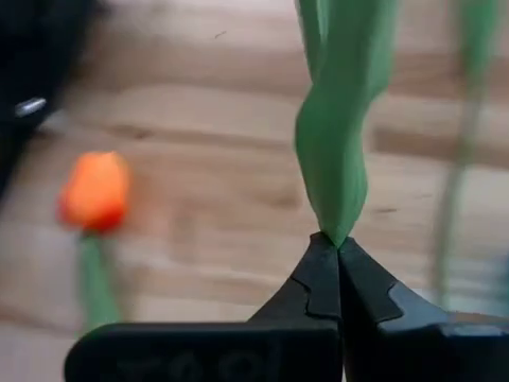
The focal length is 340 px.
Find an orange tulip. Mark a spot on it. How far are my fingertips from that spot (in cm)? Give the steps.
Where the fingertips would meet: pixel (337, 253), depth ≈ 11.0 cm
Orange tulip: pixel (92, 200), depth ≈ 18.1 cm
Forward = object depth - fingertip depth = 18.1 - 11.0 = 7.1 cm
Right of the fingertips ≈ -12.3 cm
Down from the fingertips ≈ -1.6 cm
Distance = √(forward² + right² + down²) = √(7.1² + (-12.3)² + (-1.6)²) = 14.3 cm
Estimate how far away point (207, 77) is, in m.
0.23
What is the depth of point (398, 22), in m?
0.24
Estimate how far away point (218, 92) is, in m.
0.23
